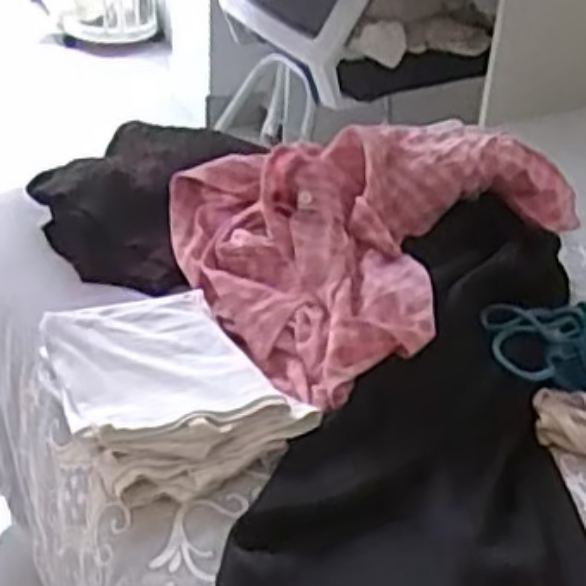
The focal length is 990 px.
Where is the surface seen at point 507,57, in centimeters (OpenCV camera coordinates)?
(38.4, -42.0, 180.3)

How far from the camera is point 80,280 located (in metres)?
1.087

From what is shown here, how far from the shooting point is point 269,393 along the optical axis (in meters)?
0.859

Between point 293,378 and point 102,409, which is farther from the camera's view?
point 293,378

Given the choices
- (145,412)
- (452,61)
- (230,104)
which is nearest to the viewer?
(145,412)

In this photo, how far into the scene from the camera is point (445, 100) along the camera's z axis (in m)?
1.822

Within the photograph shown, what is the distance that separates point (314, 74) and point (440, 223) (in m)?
0.759

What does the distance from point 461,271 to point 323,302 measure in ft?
0.451

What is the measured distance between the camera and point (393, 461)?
32.52 inches

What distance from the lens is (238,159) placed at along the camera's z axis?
111.8 centimetres

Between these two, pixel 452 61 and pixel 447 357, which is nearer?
pixel 447 357

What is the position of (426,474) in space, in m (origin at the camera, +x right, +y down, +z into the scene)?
(0.111, 0.151, 0.817)

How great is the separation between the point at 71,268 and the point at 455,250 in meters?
0.421

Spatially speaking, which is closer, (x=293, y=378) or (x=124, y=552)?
(x=124, y=552)

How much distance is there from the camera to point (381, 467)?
2.688ft

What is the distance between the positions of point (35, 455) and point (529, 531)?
1.572ft

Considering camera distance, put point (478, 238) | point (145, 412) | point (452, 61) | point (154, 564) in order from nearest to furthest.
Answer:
point (154, 564) < point (145, 412) < point (478, 238) < point (452, 61)

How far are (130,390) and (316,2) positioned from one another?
1079 millimetres

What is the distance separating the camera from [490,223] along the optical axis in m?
1.039

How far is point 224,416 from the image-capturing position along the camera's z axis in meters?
0.829

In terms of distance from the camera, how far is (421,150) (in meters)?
1.051

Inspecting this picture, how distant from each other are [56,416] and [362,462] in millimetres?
284

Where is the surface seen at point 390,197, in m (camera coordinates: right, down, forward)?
(0.100, -0.098, 1.030)
